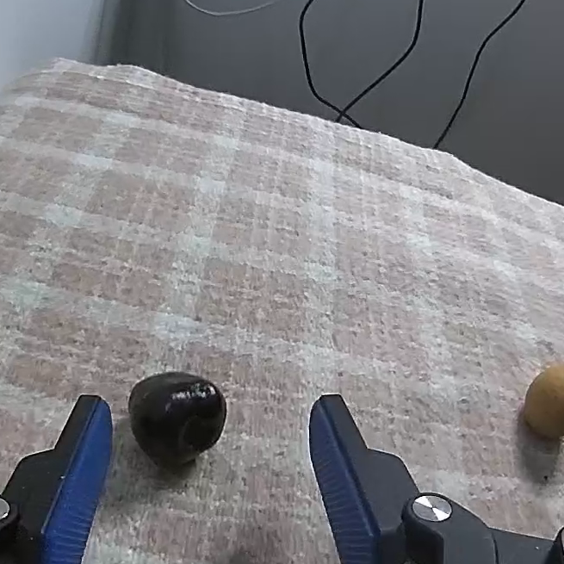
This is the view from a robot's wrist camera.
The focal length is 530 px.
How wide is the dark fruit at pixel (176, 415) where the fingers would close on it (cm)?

2.5 centimeters

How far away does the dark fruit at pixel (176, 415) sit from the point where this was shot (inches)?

Estimated at 5.0 inches.

